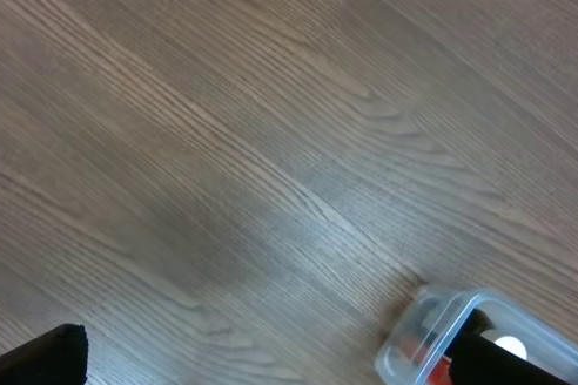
Question: Robot self-check: advance 0.1 m in gripper direction; still short of the container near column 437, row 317? Reply YES or NO.
Answer: YES

Question: From the jaws, how far left or right is the container in meters?
Answer: right by 0.180 m

